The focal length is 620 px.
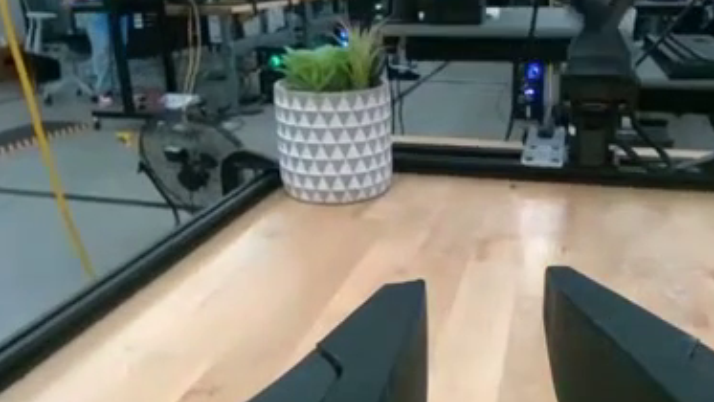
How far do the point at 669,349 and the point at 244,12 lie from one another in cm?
500.3

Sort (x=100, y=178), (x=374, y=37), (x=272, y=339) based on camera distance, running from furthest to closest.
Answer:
1. (x=100, y=178)
2. (x=374, y=37)
3. (x=272, y=339)

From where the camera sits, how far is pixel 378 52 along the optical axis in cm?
69.3

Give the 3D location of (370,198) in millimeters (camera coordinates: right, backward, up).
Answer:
(17, -706, 3)

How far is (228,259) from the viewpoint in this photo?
0.579 metres

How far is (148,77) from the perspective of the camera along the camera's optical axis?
4716mm

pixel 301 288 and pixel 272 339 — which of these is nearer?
pixel 272 339

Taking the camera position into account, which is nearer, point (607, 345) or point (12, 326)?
point (607, 345)

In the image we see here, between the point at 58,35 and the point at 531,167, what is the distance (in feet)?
17.968

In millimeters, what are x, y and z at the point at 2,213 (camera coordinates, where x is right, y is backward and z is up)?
(-1699, -3173, -57)

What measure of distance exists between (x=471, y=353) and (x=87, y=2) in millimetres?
4243

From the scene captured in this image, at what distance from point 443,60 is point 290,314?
0.795 metres

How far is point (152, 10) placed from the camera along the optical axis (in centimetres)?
425.5

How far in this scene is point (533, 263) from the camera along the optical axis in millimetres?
536

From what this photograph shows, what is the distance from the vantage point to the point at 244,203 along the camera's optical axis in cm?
68.5

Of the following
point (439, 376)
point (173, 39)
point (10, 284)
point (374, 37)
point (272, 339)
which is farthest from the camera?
point (173, 39)

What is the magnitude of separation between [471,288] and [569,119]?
1.100 feet

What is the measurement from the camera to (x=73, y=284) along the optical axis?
2.448 meters

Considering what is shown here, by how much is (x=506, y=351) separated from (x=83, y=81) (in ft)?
18.146

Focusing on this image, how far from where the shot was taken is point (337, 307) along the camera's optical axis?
0.490 m

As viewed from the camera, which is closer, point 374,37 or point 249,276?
point 249,276

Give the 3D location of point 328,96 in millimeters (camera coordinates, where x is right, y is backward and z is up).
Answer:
(-29, -653, 109)

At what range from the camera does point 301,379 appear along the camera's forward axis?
0.069 m
